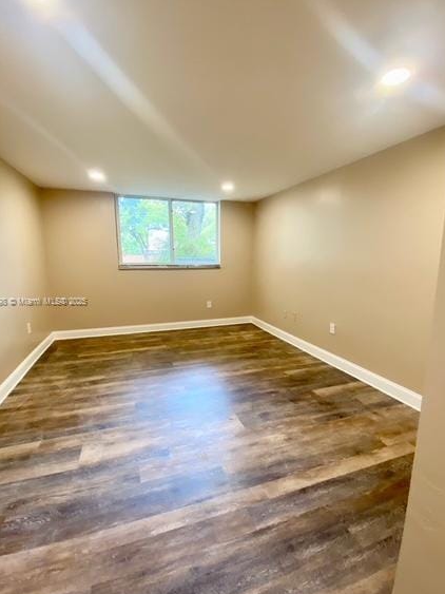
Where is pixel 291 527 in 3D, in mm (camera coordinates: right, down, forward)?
(333, 1114, 1373)

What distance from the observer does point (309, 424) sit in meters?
2.20

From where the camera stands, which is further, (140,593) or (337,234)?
(337,234)

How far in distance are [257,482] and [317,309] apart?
7.80ft

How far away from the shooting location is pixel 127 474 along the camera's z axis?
1.69 meters

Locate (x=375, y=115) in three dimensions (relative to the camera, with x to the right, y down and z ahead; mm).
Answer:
(1057, -1250, 2017)

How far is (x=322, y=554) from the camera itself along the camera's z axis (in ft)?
4.10

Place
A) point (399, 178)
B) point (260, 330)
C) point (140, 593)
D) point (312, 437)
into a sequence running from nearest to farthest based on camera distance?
point (140, 593), point (312, 437), point (399, 178), point (260, 330)

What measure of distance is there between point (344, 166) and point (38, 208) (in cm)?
388

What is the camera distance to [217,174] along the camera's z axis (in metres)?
3.32

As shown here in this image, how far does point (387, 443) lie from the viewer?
2.00m

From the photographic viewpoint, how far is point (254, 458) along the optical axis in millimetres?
1830

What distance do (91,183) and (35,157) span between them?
972 mm

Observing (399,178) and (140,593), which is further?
(399,178)

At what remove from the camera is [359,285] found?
2.99m

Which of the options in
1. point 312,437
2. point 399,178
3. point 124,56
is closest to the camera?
point 124,56

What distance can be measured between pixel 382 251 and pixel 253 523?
2.43m

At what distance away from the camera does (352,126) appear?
217 centimetres

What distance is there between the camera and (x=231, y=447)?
1.93 m

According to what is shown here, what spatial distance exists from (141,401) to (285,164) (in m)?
2.72

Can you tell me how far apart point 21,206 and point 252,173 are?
2.68 m

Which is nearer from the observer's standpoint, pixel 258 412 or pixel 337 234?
pixel 258 412

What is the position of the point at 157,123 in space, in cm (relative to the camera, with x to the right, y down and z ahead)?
(-47, -125, 209)
